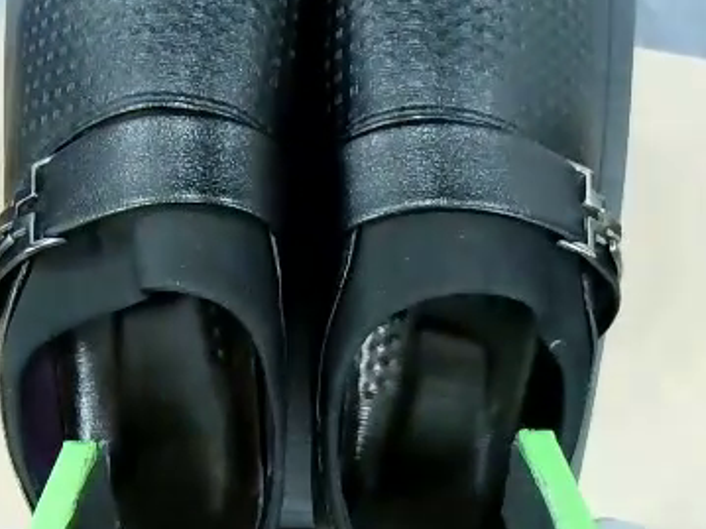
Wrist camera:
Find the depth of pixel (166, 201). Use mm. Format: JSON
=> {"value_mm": 143}
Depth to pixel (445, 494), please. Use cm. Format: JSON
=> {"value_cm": 16.9}
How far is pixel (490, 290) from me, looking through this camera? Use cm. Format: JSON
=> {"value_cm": 14.2}
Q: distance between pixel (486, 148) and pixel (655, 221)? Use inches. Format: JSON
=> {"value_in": 9.0}
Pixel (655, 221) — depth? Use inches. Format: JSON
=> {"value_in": 13.5}
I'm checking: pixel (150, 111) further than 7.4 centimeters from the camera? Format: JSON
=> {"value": true}
